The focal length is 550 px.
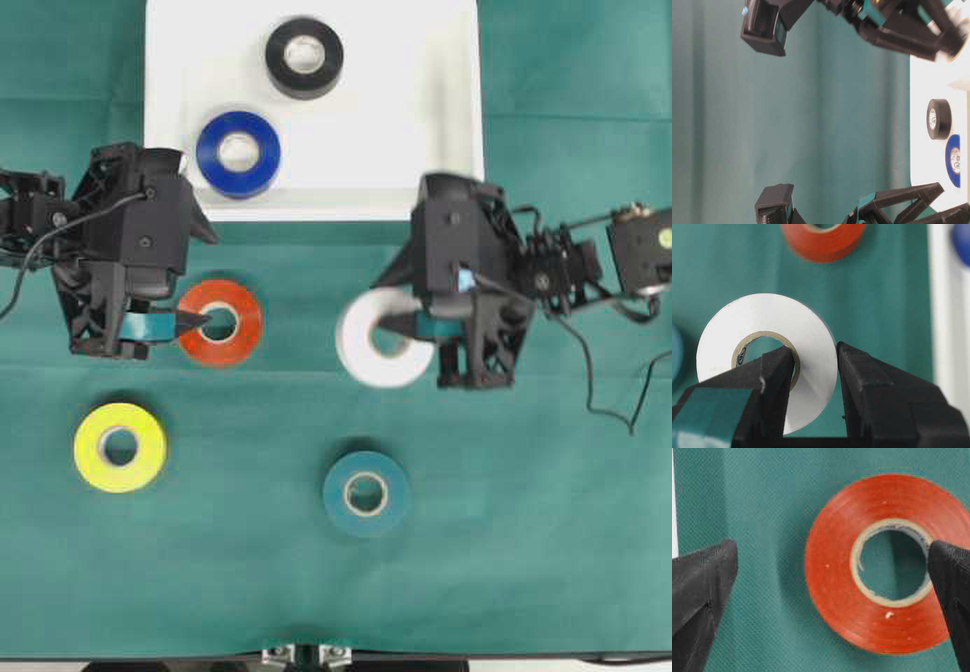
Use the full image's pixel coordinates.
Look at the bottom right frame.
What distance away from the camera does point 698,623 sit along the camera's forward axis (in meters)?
0.141

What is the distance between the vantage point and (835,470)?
248mm

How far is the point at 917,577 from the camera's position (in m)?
0.244

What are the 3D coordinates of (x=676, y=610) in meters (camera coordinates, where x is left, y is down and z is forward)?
(0.031, 0.011, 0.118)

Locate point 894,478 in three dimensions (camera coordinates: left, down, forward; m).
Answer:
(-0.031, -0.034, 0.229)

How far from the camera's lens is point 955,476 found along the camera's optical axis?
24.7cm

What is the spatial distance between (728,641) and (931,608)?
0.088 metres

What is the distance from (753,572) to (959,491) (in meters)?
0.100

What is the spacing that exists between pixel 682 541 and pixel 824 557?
0.066 meters

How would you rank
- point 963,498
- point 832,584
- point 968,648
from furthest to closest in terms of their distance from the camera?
point 963,498
point 832,584
point 968,648

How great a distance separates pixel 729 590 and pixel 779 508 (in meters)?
0.092

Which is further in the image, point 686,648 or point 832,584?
point 832,584

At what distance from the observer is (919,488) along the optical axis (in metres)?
0.229

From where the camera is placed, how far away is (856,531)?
0.747 ft

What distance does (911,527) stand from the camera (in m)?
0.228

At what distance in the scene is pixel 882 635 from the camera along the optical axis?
223mm

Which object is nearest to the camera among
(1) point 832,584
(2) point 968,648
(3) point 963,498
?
(2) point 968,648

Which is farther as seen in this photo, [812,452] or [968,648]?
[812,452]

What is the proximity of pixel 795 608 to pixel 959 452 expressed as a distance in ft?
0.337

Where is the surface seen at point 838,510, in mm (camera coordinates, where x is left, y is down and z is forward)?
(-7, -21, 228)

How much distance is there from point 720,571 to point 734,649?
0.327ft

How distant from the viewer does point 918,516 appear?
0.748 ft
